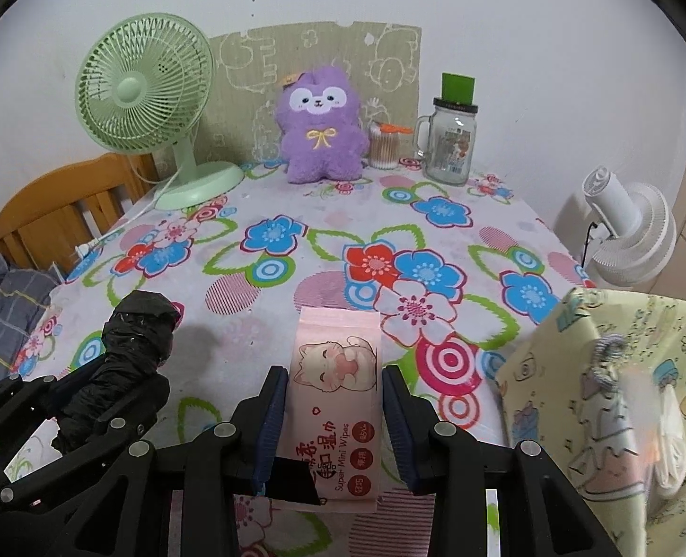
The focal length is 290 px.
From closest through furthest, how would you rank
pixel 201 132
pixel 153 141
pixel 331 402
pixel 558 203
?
pixel 331 402, pixel 153 141, pixel 201 132, pixel 558 203

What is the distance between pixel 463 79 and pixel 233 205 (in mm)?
391

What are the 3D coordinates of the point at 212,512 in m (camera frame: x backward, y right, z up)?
(-0.042, -0.027, -0.049)

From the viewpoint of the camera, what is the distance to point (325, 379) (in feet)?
0.369

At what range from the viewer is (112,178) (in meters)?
0.476

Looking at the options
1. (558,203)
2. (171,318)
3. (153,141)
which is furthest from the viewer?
(558,203)

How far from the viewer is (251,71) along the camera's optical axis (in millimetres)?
421

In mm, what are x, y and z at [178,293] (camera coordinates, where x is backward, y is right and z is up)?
(-251, -160, -12)

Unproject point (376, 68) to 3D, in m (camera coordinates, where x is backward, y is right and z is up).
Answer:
(-0.432, 0.064, 0.387)

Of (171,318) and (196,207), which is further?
(196,207)

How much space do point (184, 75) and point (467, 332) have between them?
420mm

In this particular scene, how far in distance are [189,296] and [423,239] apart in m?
0.249

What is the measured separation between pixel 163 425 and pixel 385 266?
23.0 cm

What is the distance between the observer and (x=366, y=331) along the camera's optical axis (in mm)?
131

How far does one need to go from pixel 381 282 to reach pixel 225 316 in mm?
138

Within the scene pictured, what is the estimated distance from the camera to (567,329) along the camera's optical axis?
0.104m

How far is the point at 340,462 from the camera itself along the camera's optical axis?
0.092 meters

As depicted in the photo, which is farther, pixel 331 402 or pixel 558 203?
pixel 558 203

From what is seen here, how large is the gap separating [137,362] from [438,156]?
457 mm

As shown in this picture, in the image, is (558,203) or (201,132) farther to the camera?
(558,203)

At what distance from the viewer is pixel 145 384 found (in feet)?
0.365

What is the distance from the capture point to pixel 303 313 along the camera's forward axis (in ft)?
0.452

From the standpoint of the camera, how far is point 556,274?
0.885ft
